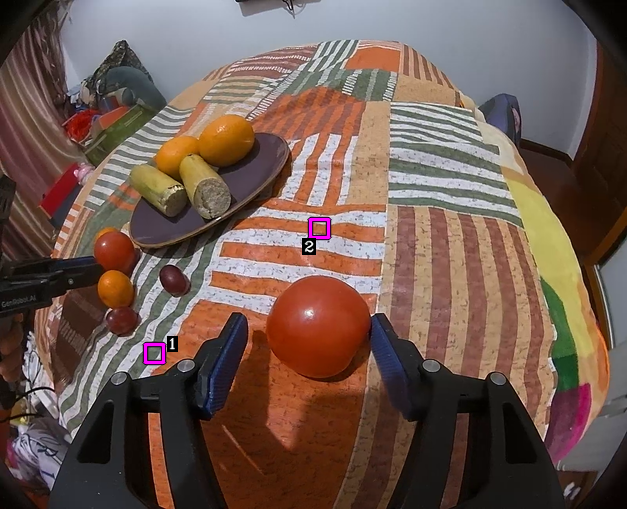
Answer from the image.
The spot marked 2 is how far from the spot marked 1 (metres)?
0.141
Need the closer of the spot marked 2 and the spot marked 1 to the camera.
spot marked 1
